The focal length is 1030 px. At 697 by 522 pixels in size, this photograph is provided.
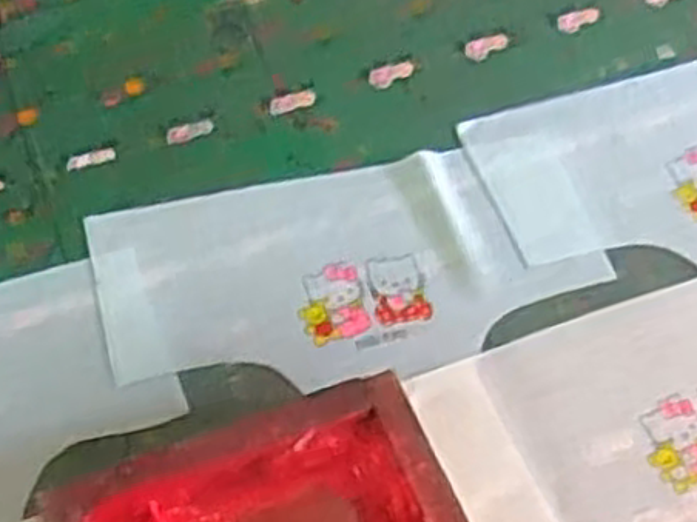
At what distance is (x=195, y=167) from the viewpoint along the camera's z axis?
700mm

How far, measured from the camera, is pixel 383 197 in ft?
2.29

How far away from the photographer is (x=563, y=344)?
64.6cm

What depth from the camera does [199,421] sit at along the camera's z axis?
605 mm

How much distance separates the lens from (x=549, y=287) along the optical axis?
68.0 cm

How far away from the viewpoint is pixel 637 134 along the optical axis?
74.8 cm

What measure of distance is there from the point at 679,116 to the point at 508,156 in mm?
132

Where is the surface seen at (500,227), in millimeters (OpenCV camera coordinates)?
(99, -21, 697)

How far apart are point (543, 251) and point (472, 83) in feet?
0.48

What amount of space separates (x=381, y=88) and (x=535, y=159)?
121 mm

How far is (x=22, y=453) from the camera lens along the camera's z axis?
1.889ft

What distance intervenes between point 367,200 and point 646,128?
0.21 m

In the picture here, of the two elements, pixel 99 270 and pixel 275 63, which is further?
pixel 275 63

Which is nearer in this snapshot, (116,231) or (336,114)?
(116,231)

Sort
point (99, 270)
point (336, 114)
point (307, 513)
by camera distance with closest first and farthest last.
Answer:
point (307, 513), point (99, 270), point (336, 114)

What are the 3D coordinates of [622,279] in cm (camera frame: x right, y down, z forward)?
(17.6, 1.3, 68.9)

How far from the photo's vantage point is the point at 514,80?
769 mm

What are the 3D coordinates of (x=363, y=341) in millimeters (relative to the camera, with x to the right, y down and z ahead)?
(8, 50, 640)

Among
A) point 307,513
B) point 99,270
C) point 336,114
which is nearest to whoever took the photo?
point 307,513

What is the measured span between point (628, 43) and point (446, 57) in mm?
138

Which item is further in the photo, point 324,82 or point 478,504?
point 324,82

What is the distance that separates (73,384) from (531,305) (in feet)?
0.96

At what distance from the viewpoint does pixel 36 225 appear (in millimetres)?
660
